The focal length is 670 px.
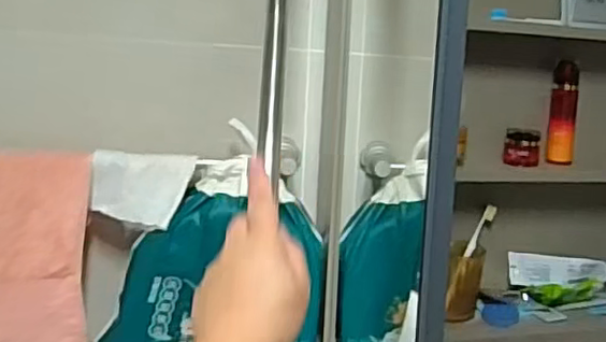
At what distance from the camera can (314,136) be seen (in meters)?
1.00

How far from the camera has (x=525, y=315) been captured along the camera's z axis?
3.295 feet

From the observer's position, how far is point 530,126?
99.6 centimetres

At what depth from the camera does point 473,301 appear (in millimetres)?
981

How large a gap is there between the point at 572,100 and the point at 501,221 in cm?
22.1

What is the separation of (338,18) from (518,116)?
31.1 centimetres

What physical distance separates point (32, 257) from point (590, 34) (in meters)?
0.81

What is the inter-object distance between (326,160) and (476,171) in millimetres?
229

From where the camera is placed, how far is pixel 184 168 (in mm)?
933

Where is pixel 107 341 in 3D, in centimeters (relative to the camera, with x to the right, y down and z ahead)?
(-23.8, 21.6, 95.2)

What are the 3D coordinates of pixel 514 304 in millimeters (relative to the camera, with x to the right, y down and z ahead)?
(320, 203, 987)

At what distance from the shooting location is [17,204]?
35.30 inches

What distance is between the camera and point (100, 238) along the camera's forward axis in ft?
3.43

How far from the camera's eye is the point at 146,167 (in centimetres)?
92.7

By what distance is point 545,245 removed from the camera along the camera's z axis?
41.67 inches

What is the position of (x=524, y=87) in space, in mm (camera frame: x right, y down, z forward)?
(340, -127, 982)

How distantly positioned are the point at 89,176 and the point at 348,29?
38.5 centimetres
